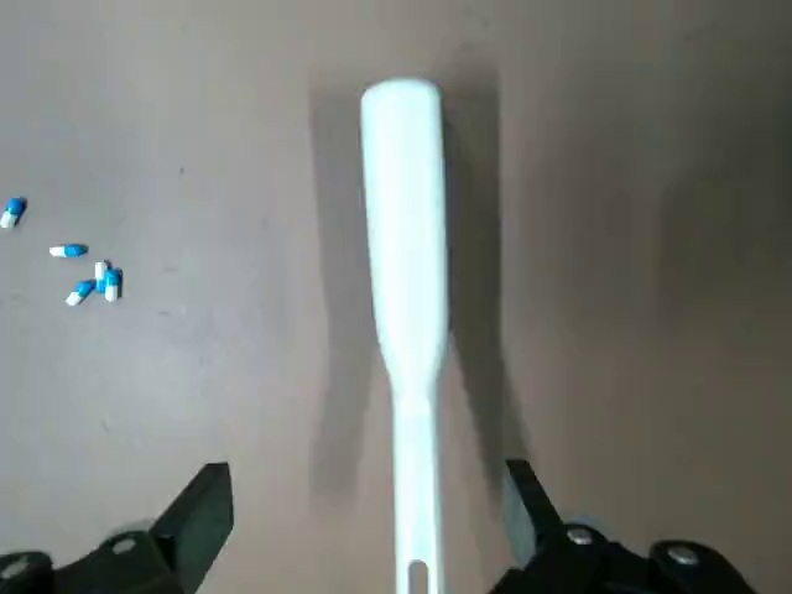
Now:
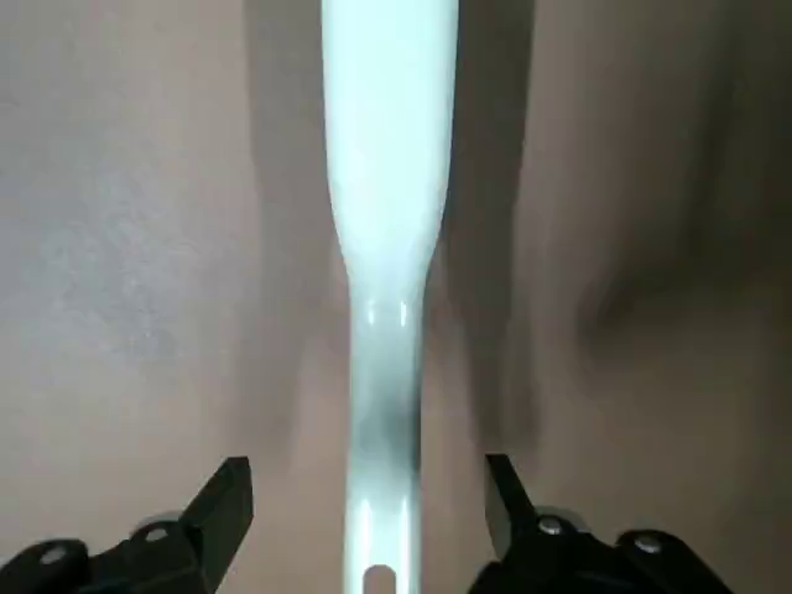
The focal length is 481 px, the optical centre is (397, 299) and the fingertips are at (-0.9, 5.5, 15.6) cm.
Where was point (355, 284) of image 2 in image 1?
[395, 389]
